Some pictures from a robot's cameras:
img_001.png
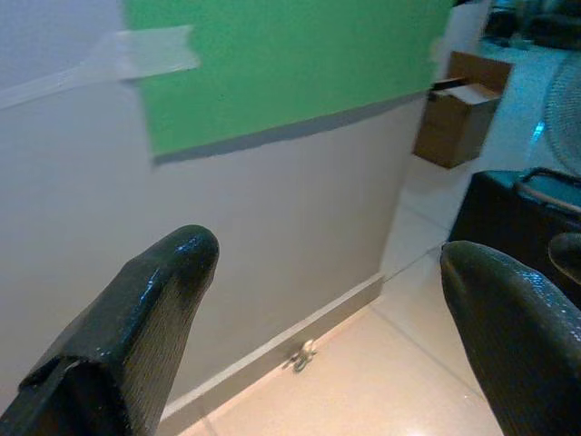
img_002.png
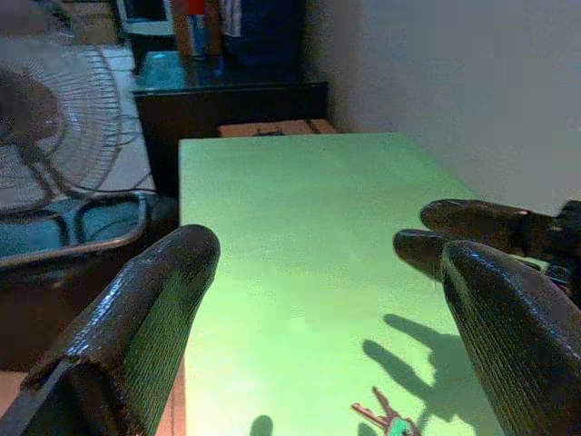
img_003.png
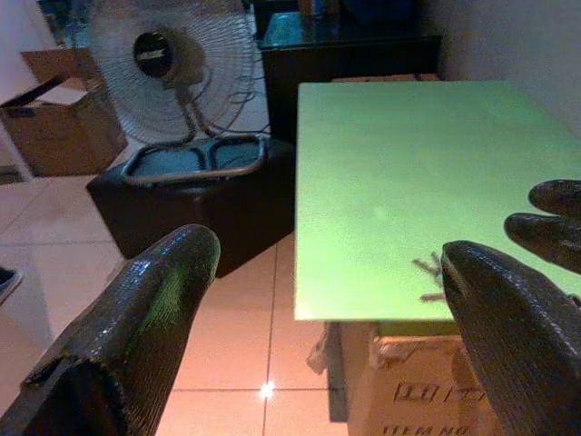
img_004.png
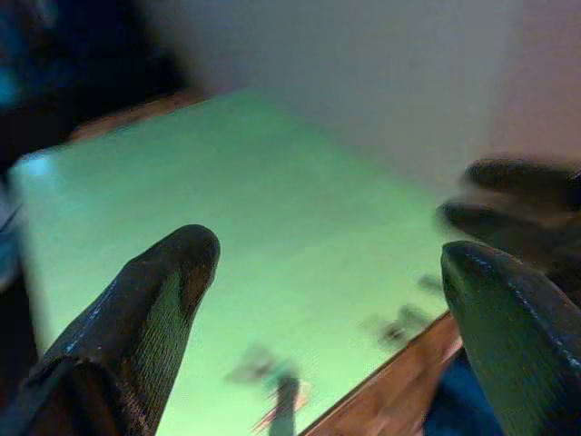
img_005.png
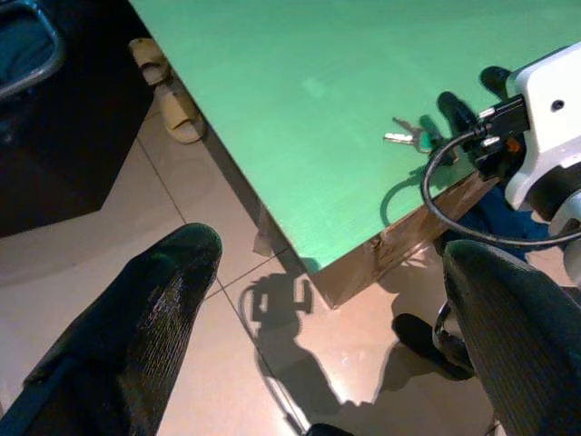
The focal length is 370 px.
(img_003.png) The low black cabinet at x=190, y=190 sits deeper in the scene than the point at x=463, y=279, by 32.6 inches.
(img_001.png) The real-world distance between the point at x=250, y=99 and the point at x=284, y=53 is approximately 3.0 inches.
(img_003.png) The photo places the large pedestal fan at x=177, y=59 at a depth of 32.8 inches.
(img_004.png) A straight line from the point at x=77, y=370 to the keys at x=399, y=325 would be 13.3 inches long.
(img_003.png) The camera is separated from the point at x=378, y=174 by 21.1 inches.
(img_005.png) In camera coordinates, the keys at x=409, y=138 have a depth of 13.5 inches.
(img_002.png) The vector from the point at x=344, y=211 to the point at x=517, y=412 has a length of 17.8 inches.
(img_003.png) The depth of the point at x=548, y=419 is 2.5 inches.
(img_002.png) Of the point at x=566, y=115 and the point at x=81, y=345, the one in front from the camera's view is the point at x=81, y=345.
